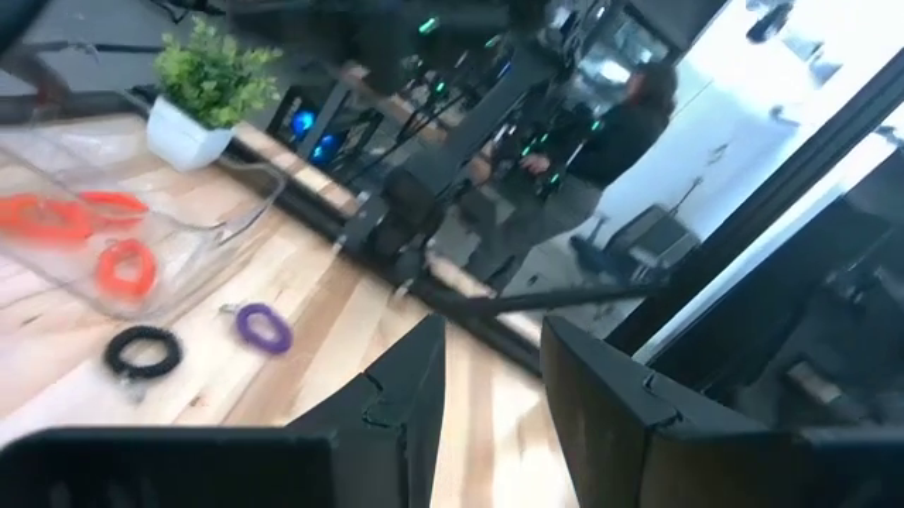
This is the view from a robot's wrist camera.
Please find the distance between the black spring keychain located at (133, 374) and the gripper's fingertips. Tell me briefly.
0.328 meters in a straight line.
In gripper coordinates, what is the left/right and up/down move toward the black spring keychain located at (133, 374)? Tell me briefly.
Go 0.241 meters left and 0.133 meters down.
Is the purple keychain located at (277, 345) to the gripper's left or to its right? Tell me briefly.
My answer: left.
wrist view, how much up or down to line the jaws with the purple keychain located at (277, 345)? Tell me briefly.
Approximately 0.169 meters down.
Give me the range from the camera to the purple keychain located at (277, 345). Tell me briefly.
Looks like 0.433 meters.
